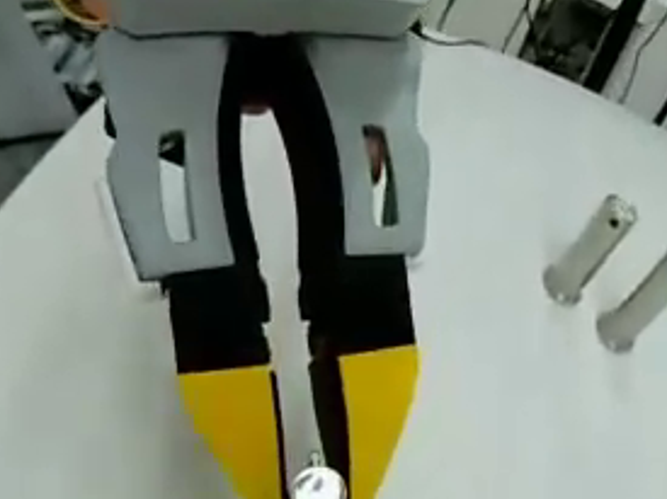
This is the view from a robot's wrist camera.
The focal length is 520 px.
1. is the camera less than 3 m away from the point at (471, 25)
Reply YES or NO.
YES
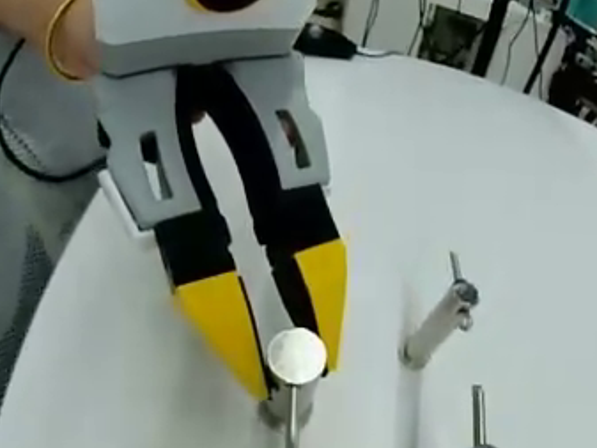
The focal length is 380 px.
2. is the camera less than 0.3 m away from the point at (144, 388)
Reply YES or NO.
YES
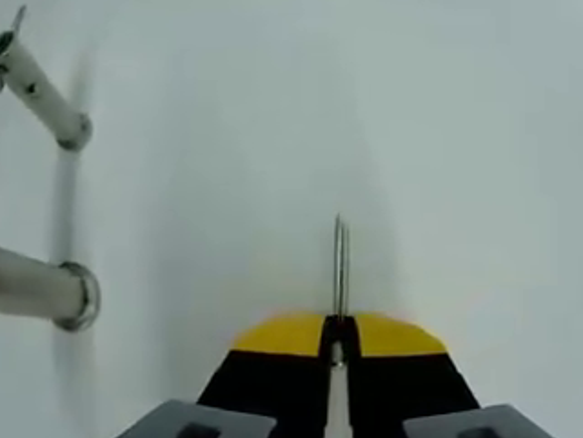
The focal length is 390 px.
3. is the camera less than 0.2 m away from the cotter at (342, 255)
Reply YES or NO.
YES
